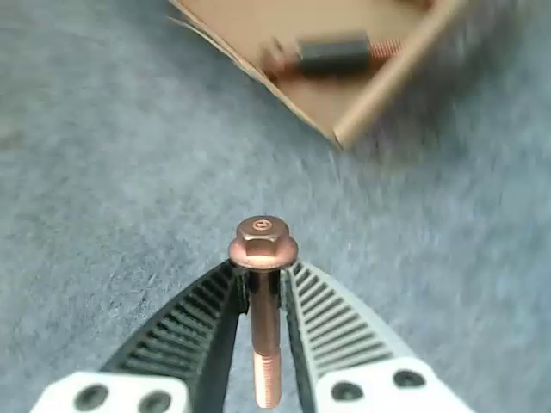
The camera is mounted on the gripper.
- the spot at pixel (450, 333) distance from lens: 20cm.
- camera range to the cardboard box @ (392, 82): 15cm.
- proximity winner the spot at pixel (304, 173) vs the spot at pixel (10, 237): The spot at pixel (304, 173).
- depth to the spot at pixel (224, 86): 22cm.
